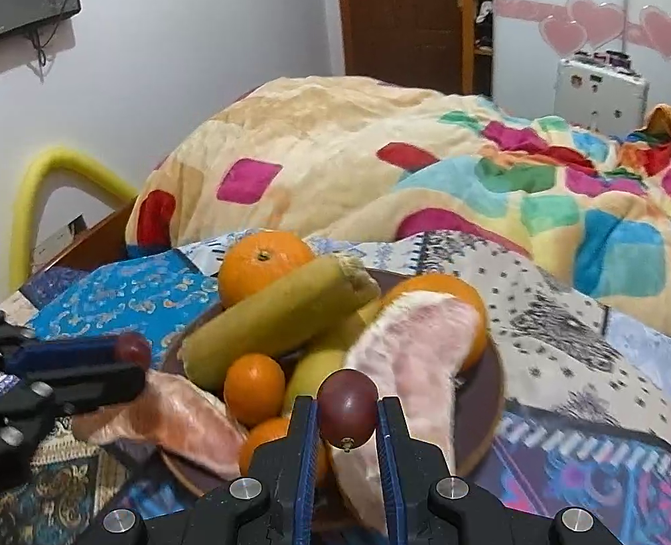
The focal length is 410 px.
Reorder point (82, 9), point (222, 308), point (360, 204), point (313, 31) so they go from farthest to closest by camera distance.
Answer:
point (313, 31)
point (82, 9)
point (360, 204)
point (222, 308)

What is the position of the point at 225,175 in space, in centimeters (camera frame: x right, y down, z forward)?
(-17.0, -15.3, 61.2)

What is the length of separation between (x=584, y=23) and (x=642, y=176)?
120.2 centimetres

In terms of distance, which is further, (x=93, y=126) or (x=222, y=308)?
(x=93, y=126)

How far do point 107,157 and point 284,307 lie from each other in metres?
1.40

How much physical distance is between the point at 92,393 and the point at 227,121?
68.4 centimetres

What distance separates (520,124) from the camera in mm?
852

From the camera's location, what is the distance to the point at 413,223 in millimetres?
412

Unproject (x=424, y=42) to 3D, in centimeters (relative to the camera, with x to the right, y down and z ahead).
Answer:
(54.0, -144.6, 223.5)

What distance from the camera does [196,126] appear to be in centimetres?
165.2

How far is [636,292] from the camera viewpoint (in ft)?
1.16

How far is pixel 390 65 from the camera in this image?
243.1 centimetres

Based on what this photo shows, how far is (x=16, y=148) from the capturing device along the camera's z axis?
92.4 cm

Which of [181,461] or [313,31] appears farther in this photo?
[313,31]

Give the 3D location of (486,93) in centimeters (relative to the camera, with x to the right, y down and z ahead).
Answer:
(73.7, -90.4, 180.2)

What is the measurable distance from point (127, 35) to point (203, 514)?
1.63 m

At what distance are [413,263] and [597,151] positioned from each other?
686 millimetres

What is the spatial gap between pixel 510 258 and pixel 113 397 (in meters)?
0.35

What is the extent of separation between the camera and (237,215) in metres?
0.55

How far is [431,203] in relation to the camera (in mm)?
418

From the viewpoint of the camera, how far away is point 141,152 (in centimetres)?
140.1

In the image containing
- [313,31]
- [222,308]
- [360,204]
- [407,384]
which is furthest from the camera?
[313,31]

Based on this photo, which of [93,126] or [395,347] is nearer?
[395,347]
